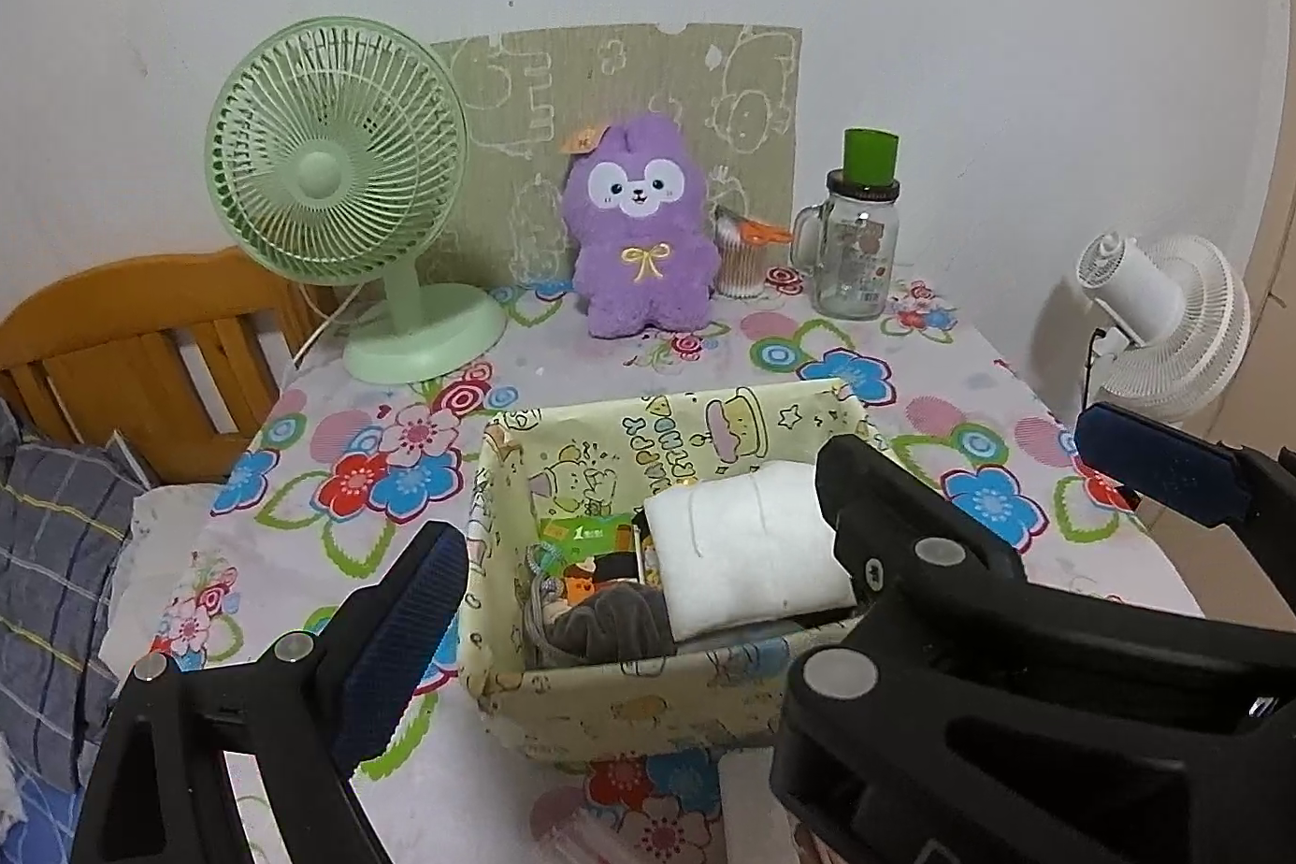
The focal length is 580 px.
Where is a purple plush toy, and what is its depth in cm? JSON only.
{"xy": [636, 198], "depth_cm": 51.6}
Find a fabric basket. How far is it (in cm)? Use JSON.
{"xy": [589, 456], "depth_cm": 30.3}
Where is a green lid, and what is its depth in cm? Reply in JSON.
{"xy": [870, 156], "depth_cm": 48.0}
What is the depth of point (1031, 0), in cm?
51.2
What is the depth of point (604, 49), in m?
0.519
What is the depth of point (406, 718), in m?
0.233
